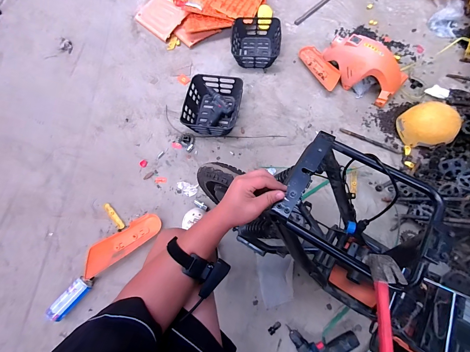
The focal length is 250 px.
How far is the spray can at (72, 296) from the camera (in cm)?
91.9
